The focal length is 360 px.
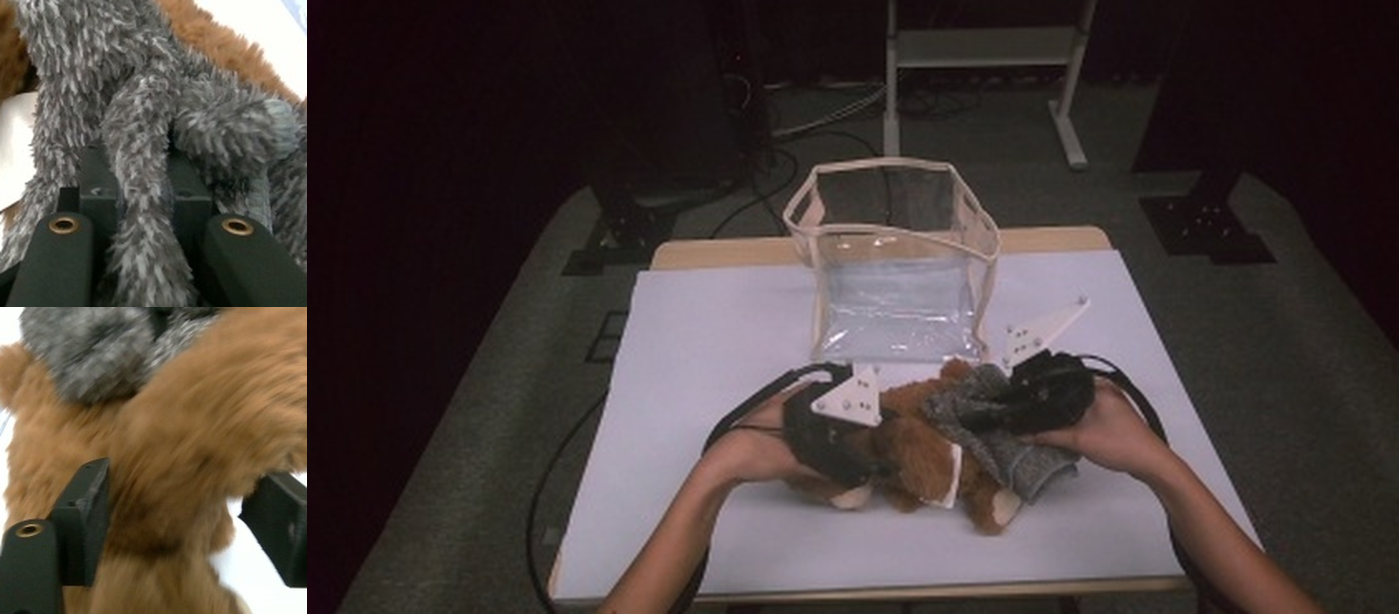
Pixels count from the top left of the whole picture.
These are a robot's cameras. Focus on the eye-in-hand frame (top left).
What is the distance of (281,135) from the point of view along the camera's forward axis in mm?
90

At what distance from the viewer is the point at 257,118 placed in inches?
3.54

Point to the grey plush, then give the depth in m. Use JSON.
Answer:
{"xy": [98, 49], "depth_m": 0.094}

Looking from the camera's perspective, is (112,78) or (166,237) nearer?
(166,237)

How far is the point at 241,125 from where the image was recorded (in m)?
0.088

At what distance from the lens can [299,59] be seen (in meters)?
0.264

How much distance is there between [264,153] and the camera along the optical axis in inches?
3.55

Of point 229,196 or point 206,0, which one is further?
point 206,0

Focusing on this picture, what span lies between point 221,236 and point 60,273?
3.1 centimetres

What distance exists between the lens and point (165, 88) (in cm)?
9.4

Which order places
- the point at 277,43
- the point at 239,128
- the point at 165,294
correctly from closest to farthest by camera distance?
the point at 165,294, the point at 239,128, the point at 277,43

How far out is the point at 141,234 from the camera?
0.234 ft

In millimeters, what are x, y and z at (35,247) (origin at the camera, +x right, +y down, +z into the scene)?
(-21, 17, 62)

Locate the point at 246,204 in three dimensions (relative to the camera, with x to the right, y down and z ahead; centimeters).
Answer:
(2.3, 1.3, 9.6)

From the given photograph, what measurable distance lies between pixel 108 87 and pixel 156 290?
0.056 meters

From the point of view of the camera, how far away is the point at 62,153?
0.319ft

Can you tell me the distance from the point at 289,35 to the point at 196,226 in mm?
236

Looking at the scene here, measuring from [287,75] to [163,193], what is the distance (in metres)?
0.211
